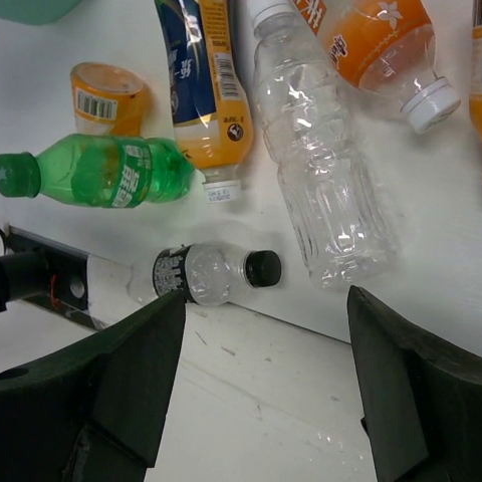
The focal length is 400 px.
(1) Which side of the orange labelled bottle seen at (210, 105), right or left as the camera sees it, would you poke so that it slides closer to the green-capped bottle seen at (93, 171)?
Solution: right
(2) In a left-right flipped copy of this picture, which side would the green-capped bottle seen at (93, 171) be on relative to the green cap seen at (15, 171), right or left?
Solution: left
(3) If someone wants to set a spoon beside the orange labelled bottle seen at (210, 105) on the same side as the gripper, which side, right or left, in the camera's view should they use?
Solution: right
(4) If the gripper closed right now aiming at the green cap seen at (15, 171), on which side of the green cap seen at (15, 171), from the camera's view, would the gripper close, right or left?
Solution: right
